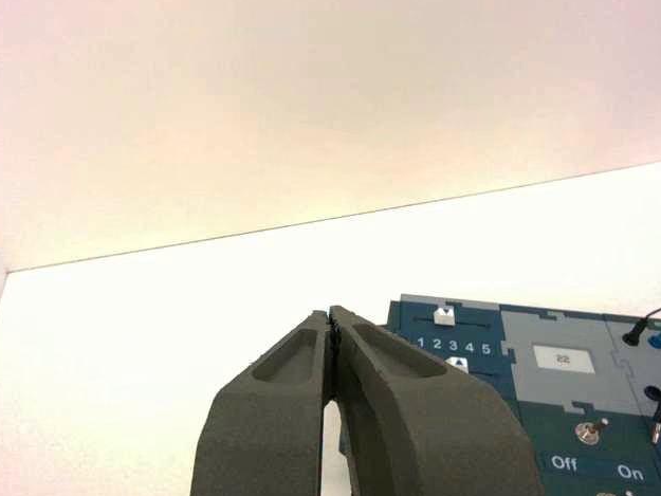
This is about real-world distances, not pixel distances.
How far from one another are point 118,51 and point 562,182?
0.659 m

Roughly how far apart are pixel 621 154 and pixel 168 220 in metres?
0.694

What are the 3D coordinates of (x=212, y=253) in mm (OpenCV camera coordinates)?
(-170, 8, 646)

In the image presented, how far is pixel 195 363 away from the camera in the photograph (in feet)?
1.688

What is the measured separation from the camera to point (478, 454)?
0.232 ft

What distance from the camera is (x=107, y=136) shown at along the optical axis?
1.687ft

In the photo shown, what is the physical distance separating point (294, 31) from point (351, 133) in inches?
5.93

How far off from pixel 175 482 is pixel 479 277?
425mm

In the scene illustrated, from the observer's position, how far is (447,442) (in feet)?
0.232

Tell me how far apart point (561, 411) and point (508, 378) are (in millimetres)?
47

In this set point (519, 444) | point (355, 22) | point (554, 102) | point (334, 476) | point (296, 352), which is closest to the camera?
point (519, 444)

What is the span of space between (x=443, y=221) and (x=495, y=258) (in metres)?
0.096

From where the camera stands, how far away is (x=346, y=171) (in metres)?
0.636

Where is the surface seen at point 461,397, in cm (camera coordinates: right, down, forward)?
(2.2, 2.6, 8.0)

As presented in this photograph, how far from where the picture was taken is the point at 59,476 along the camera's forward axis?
418 millimetres

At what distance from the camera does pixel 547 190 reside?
733mm

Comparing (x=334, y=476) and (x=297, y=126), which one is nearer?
(x=334, y=476)

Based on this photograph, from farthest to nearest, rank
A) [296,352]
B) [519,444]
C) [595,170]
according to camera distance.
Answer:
[595,170]
[296,352]
[519,444]

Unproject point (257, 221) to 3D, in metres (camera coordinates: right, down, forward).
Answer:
(-0.106, -0.038, 0.657)

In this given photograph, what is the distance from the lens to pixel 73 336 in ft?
1.764

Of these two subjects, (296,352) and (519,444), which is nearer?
(519,444)

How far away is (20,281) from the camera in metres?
0.604

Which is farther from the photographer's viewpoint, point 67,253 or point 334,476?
point 67,253
